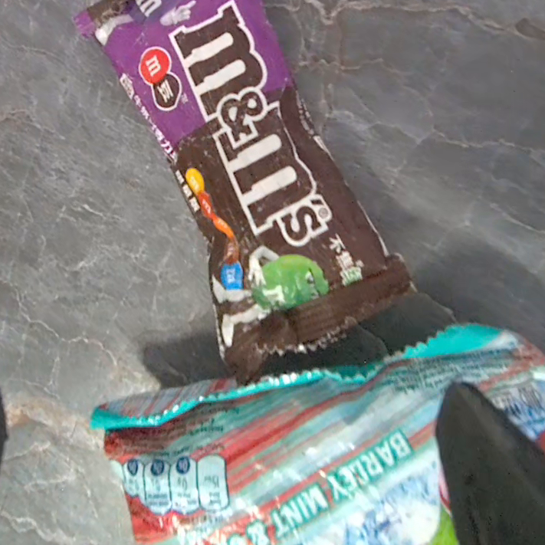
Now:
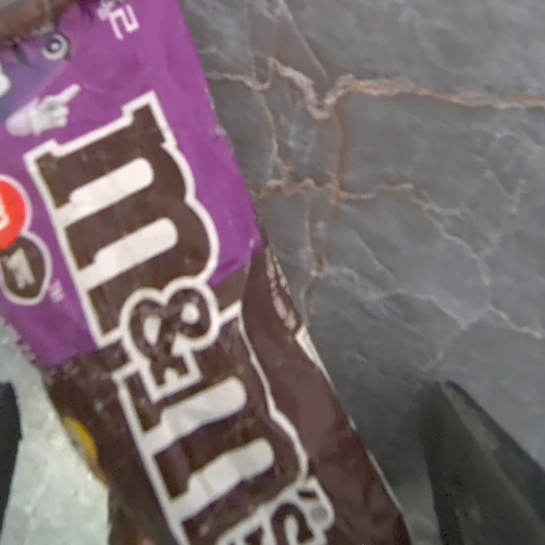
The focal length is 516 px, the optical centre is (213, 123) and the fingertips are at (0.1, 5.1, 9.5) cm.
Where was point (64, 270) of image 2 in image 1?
[188, 88]
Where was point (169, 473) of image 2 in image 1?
[241, 182]
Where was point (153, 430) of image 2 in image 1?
[233, 161]
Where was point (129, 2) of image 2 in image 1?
out of view
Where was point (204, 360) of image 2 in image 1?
[259, 126]
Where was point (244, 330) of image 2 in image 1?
[280, 115]
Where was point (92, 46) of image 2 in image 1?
out of view
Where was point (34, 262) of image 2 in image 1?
[173, 86]
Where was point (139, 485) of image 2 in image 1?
[226, 188]
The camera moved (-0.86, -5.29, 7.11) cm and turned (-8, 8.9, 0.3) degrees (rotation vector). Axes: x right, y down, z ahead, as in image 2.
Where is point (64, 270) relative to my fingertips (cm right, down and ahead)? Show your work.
Match in image 1: (188, 88)
Lens distortion: small
With the camera's turn undone = (188, 88) rotated by (8, -8.9, -0.3) degrees = (105, 13)
Shift in y = 13 - 270 = -257 px
Pixels from centre = 13 - 123 = -110 px
Depth = (focal length * move down - pixels from centre * move ahead) / shift = (516 * (-5.29) - (-110) * 7.11) / (-257) = (-2729.64 - (-782.1)) / (-257) = -1947.54 / (-257) = 7.6 cm
Right of the camera: about -2.2 cm
Down from the camera: about 2.0 cm
Offset = (right, down, depth) - fingertips = (-2.2, 2.0, 7.6) - (0.1, 5.1, 9.5) = (-2.3, -3.1, -1.9) cm
Would the fingertips close on that exact spot? no
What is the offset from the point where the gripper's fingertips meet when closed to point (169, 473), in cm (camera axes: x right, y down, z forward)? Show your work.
Match in image 1: (241, 182)
Lens distortion: small
With the camera's turn undone = (241, 182) rotated by (8, -8.9, -0.3) degrees = (161, 110)
Shift in y = 110 - 473 = -363 px
Pixels from centre = 110 - 123 = -13 px
Depth = (focal length * move down - pixels from centre * move ahead) / shift = (516 * (-5.29) - (-13) * 7.11) / (-363) = (-2729.64 - (-92.43)) / (-363) = -2637.21 / (-363) = 7.3 cm
Right of the camera: about -0.6 cm
Down from the camera: about 4.6 cm
Offset = (right, down, depth) - fingertips = (-0.6, 4.6, 7.3) - (0.1, 5.1, 9.5) = (-0.7, -0.5, -2.2) cm
Would the fingertips close on that exact spot? maybe
